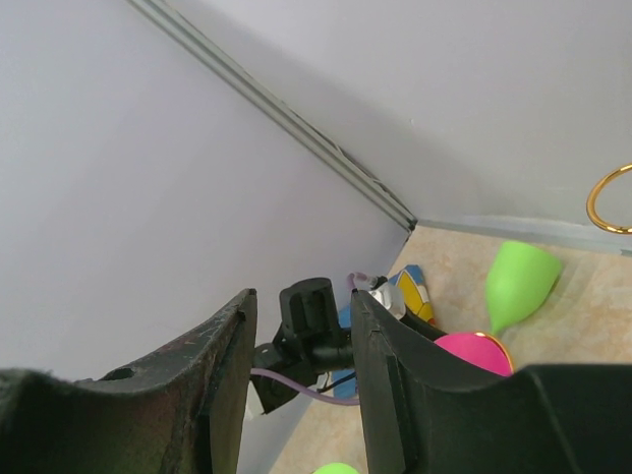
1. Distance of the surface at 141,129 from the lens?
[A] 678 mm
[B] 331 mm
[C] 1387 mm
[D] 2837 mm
[A]
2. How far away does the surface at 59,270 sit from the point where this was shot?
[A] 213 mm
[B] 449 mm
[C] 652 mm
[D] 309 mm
[C]
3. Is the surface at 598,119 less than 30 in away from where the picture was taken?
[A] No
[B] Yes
[B]
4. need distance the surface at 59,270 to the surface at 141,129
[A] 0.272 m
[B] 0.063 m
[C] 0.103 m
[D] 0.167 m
[A]
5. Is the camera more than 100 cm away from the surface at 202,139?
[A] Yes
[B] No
[B]
